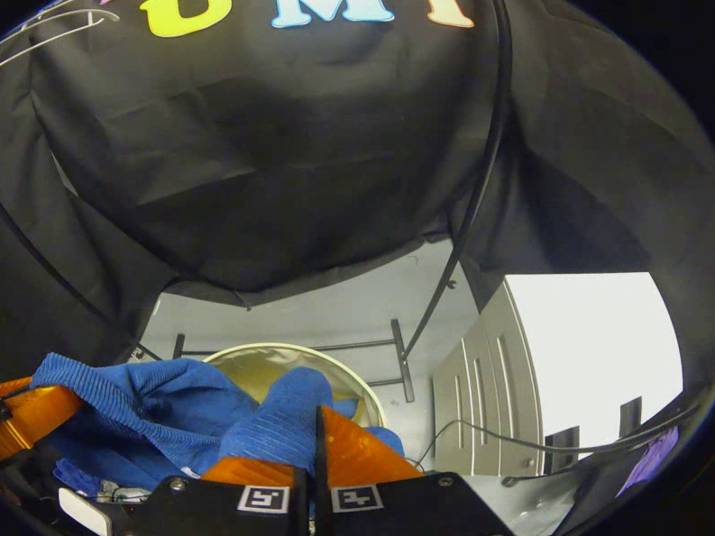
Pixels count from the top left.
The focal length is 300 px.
Input: The white cabinet at 498,398 — depth?
A. 88 millimeters
B. 42 millimeters
C. 186 millimeters
D. 392 millimeters
Output: D.
Input: The point at 268,438 — depth?
A. 44 millimeters
B. 96 millimeters
Output: B.
Input: The point at 376,246 — depth?
A. 1200 millimeters
B. 558 millimeters
C. 121 millimeters
D. 260 millimeters
Output: A.
Input: The point at 492,194 — depth?
A. 1096 millimeters
B. 513 millimeters
Output: A.
Input: The point at 413,438 — depth?
A. 282 millimeters
B. 435 millimeters
C. 1033 millimeters
D. 670 millimeters
Output: D.
